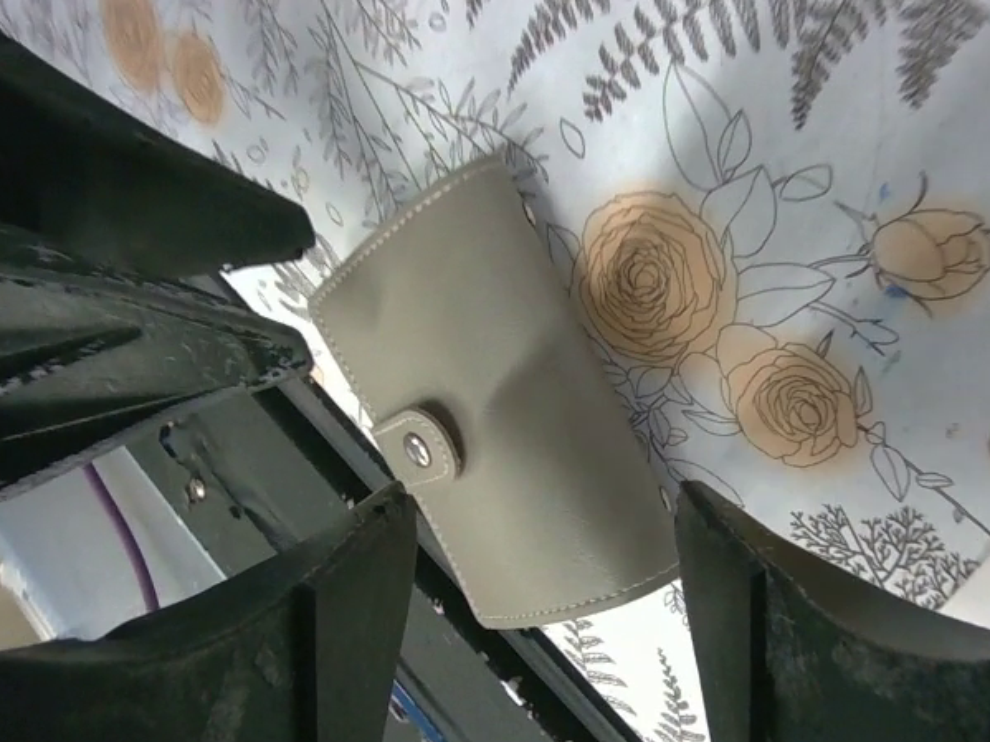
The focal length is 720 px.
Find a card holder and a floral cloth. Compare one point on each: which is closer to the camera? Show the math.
Card holder: pixel (442, 309), depth ≈ 16.5 cm
Floral cloth: pixel (880, 202), depth ≈ 12.6 cm
Compare the depths: 12.6 < 16.5
Closer to the camera: floral cloth
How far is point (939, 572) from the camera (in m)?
0.141
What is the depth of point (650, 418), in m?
0.171
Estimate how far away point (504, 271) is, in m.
0.162
